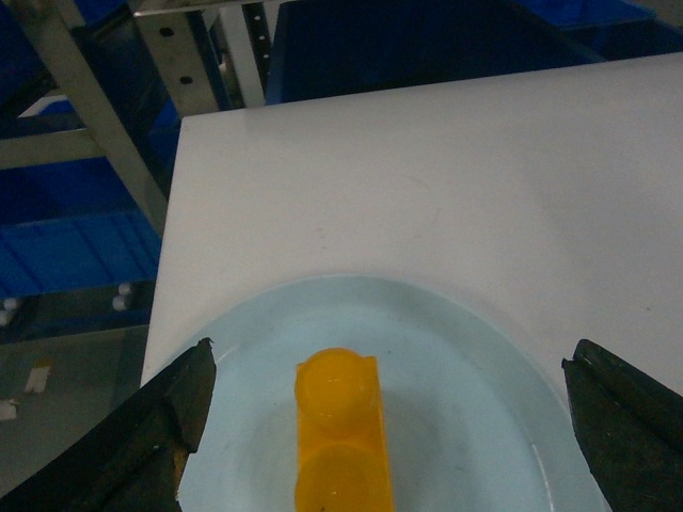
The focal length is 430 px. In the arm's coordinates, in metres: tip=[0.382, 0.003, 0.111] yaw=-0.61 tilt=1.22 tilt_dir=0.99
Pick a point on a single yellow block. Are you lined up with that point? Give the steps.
Single yellow block: pixel (339, 432)
Where the gripper would land if lowered vertically: (391, 436)
Gap right in the picture ≈ -0.017 m
Gap up in the picture ≈ -0.001 m
Picture right, in the arm's axes = (cos(yaw), sin(yaw)) = (cos(-0.61), sin(-0.61)) = (0.820, -0.573)
Picture up, in the arm's axes = (-sin(yaw), cos(yaw)) = (0.573, 0.820)
Move = gap right × picture right + gap up × picture up = -0.017 × (0.820, -0.573) + (-0.001) × (0.573, 0.820) = (-0.015, 0.009) m
Target = tip + move = (0.382, 0.003) + (-0.015, 0.009) = (0.367, 0.012) m
Length of the move = √((-0.015)² + 0.009²) = 0.017 m
Lined up (within 0.02 m)? 0.017 < 0.02, so yes
